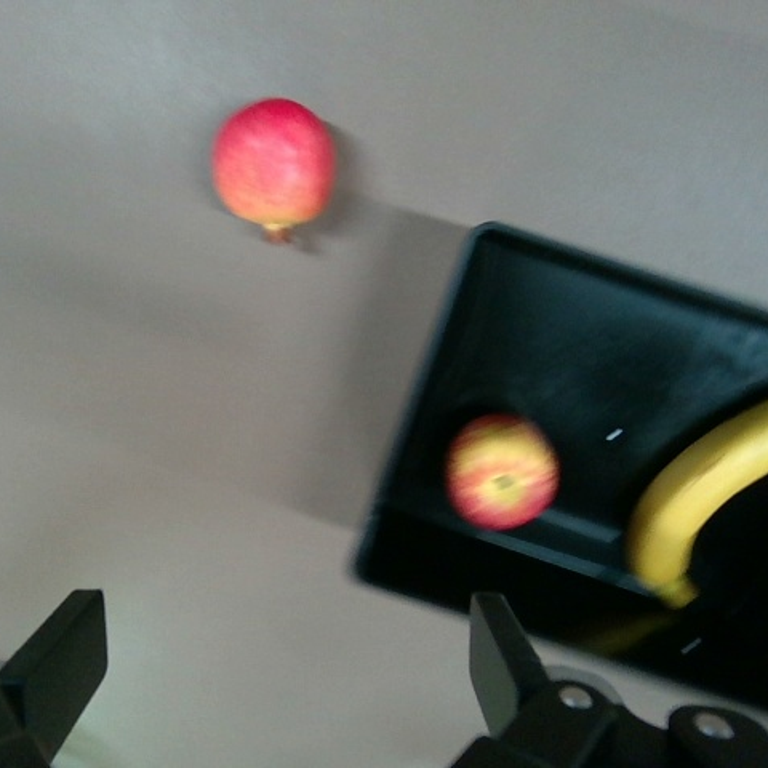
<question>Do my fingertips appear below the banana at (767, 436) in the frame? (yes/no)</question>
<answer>Yes.</answer>
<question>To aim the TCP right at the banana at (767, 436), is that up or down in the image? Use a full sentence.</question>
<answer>For the jaws to point directly at the banana at (767, 436), the camera frame direction is up.</answer>
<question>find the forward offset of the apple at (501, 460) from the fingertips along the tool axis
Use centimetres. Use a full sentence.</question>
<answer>The along-axis distance from the fingertips to the apple at (501, 460) works out to 23.5 cm.</answer>
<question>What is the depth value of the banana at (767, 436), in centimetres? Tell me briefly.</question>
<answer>The camera depth at the banana at (767, 436) is 40.6 cm.</answer>
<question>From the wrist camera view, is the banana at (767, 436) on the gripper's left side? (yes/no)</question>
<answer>no</answer>
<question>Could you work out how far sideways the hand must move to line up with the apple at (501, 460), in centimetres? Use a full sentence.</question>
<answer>Lining my fingers up with the apple at (501, 460) takes a sideways move of 12.2 cm to the right.</answer>
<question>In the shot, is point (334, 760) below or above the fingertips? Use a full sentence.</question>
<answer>In the shot, point (334, 760) is below the fingertips.</answer>
